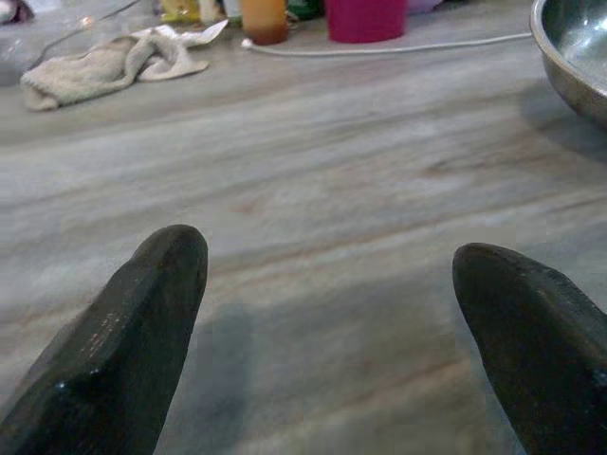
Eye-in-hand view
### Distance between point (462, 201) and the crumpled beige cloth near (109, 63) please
roughly 32.5 centimetres

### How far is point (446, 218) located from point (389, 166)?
roughly 4.3 centimetres

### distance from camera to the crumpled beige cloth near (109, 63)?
roughly 33.4 centimetres

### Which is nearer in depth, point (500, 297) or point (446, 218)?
point (500, 297)

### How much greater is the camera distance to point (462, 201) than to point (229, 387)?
roughly 5.1 centimetres

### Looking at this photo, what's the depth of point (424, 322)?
roughly 10.7 centimetres

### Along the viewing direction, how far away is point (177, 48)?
roughly 35.9 centimetres

